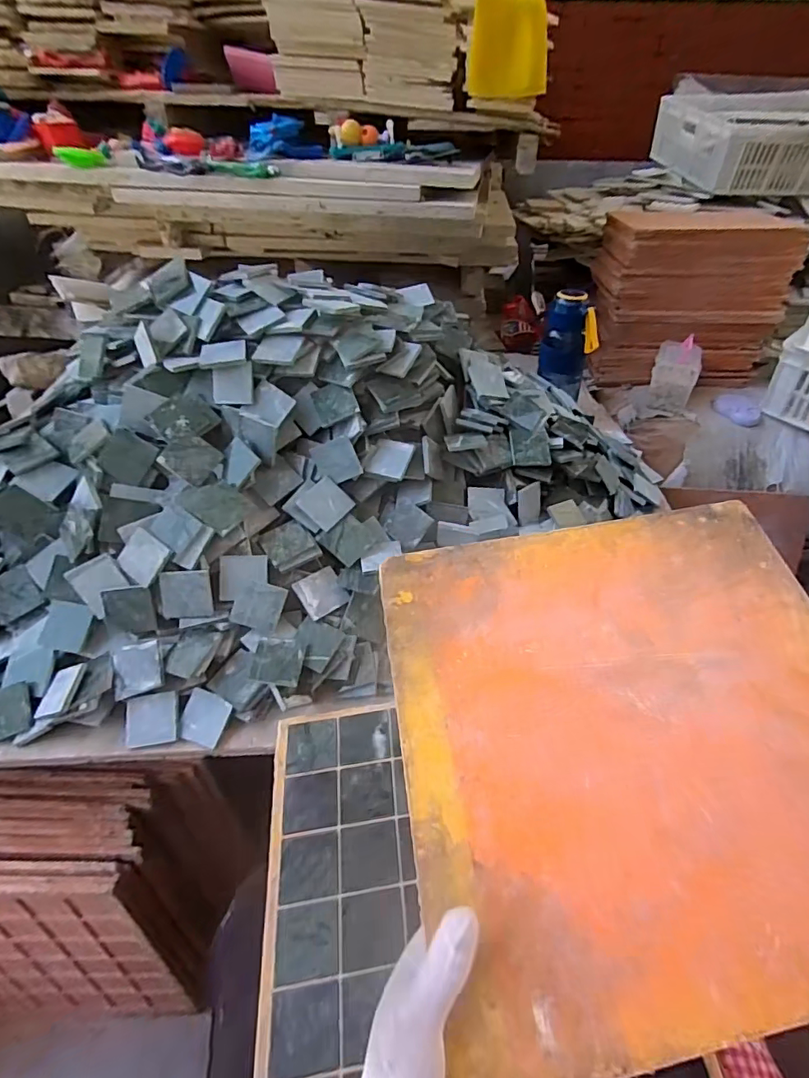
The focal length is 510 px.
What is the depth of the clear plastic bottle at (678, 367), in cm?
107.7
